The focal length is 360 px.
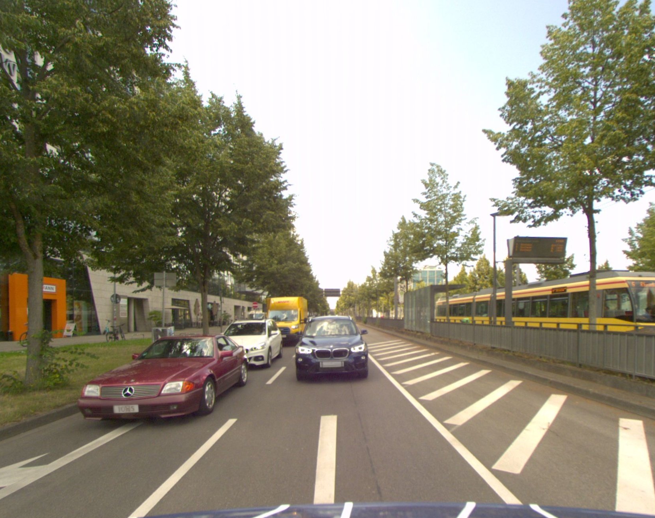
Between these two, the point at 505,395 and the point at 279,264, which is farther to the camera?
the point at 279,264

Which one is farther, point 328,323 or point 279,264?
point 279,264

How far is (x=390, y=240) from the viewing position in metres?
28.1

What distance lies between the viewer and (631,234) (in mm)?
18855

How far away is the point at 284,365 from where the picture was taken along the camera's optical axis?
41.9 ft

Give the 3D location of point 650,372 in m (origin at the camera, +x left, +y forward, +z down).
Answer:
(-5.22, 5.28, 1.80)

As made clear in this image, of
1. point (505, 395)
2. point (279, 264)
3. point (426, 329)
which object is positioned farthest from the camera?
point (279, 264)

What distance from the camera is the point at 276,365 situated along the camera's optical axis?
12840 millimetres

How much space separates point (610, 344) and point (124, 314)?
3502 centimetres

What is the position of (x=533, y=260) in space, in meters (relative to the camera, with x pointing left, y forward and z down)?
(-6.18, 10.59, 0.06)

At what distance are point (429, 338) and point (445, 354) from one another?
460cm

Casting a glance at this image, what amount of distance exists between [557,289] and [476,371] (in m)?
11.7

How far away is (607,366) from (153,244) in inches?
446

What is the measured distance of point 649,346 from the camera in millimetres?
5392

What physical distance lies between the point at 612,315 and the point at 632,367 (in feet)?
37.6

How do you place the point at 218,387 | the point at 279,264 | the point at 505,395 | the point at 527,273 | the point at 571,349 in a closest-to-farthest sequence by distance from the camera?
1. the point at 218,387
2. the point at 505,395
3. the point at 571,349
4. the point at 279,264
5. the point at 527,273

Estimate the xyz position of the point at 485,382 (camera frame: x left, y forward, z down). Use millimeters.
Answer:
(-3862, 8170, 2964)

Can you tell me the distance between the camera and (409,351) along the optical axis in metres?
15.6

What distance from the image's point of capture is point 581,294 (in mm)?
19400

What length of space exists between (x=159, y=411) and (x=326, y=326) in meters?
5.57

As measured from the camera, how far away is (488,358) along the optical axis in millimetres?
10964

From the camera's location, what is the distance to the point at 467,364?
11.1 meters

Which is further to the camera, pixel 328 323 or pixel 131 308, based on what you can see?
pixel 131 308
